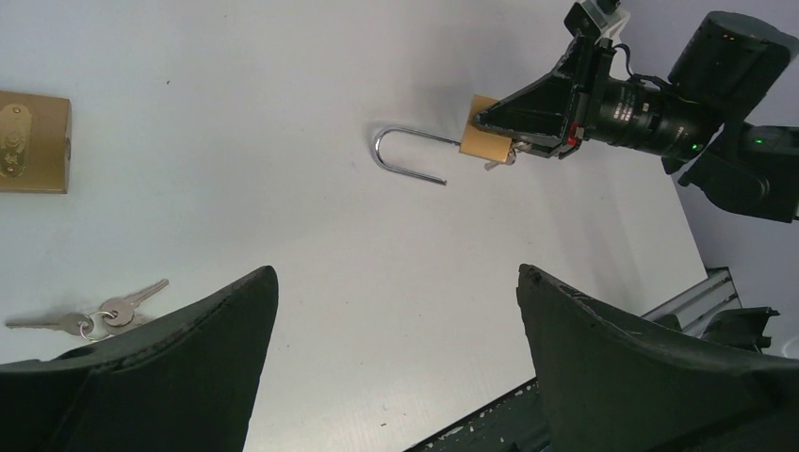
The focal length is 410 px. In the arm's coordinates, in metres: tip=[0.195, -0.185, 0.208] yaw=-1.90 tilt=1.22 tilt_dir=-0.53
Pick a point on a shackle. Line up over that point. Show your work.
Shackle: pixel (407, 159)
Going straight down, the gripper lands at: (276, 314)
Error right in the image: about 0.119 m
Error up in the image: about 0.159 m
Image right, in the arm's axes = (cos(yaw), sin(yaw)) = (cos(-1.90), sin(-1.90)) = (-0.323, -0.946)
Image up, in the arm's axes = (-sin(yaw), cos(yaw)) = (0.946, -0.323)
Move = error right * image right + error up * image up = 0.119 * (-0.323, -0.946) + 0.159 * (0.946, -0.323) = (0.112, -0.164) m
New position = tip + move = (0.195, -0.185) + (0.112, -0.164) = (0.307, -0.349) m
Distance to move = sqrt(0.112^2 + (-0.164)^2) = 0.199 m
Lined up before moving (within 0.02 m)? 0.199 >= 0.02, so no
